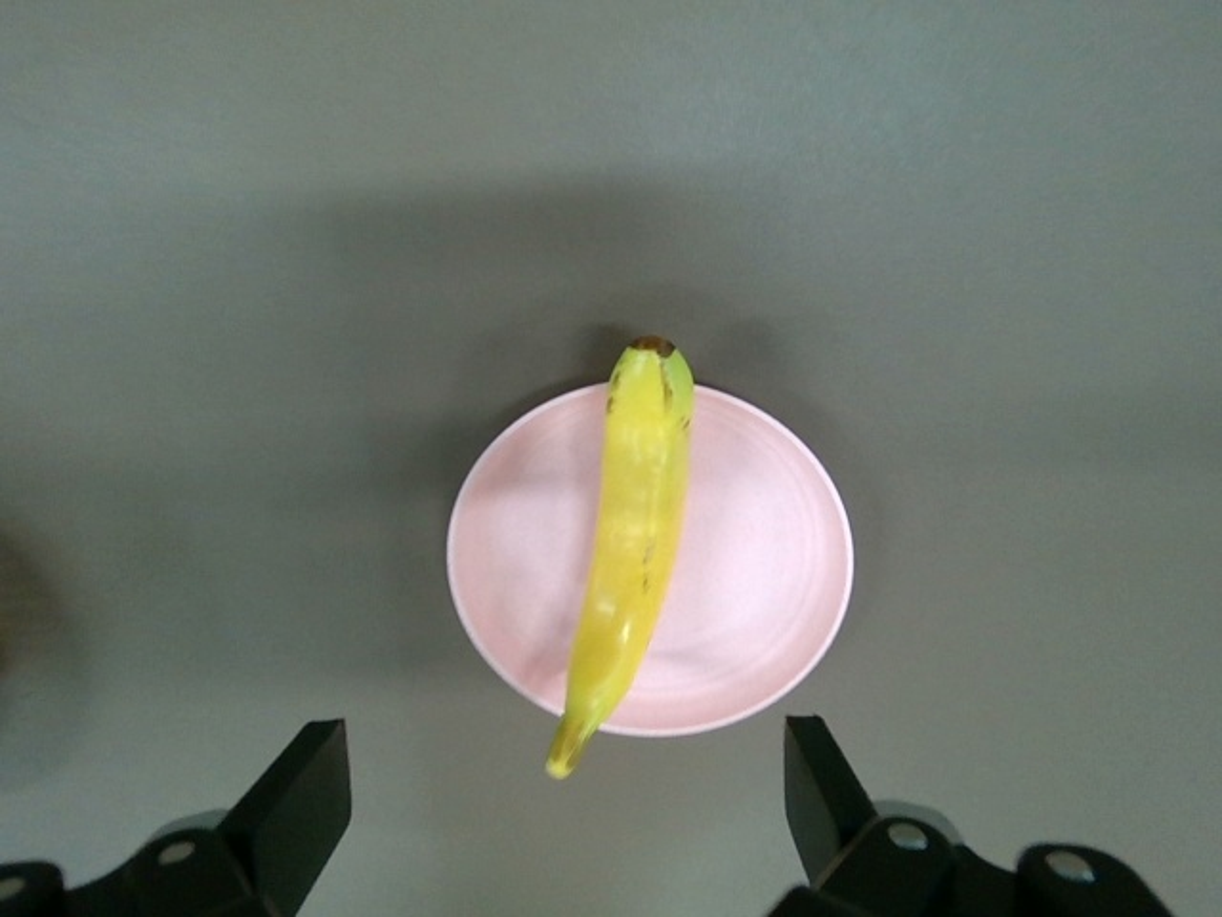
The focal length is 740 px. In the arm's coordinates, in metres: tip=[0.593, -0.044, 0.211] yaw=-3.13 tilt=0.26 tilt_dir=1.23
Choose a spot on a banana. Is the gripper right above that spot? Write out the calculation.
Banana: pixel (636, 537)
Going straight down, the gripper lands at: (618, 477)
Error right in the image ≈ 0.008 m
Error up in the image ≈ -0.028 m
Image right, in the arm's axes = (cos(yaw), sin(yaw)) = (cos(-3.13), sin(-3.13)) = (-1.000, -0.012)
Image up, in the arm's axes = (-sin(yaw), cos(yaw)) = (0.012, -1.000)
Move = error right · image right + error up · image up = 0.008 · (-1.000, -0.012) + (-0.028) · (0.012, -1.000) = (-0.008, 0.028) m
New position = tip + move = (0.593, -0.044) + (-0.008, 0.028) = (0.585, -0.016) m
Distance to move = √((-0.008)² + 0.028²) = 0.029 m
Lined up (within 0.02 m)? 0.029 ≥ 0.02, so no
